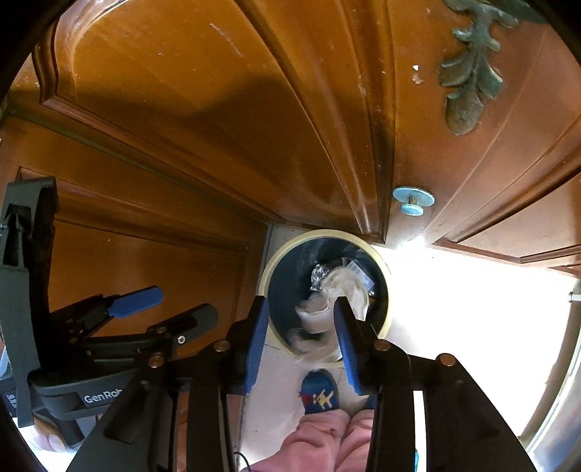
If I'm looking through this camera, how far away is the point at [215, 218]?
about 17.2 inches
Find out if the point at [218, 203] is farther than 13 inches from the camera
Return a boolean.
true
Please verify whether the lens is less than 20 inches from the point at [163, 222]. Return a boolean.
true
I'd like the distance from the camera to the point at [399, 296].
about 23.5 inches
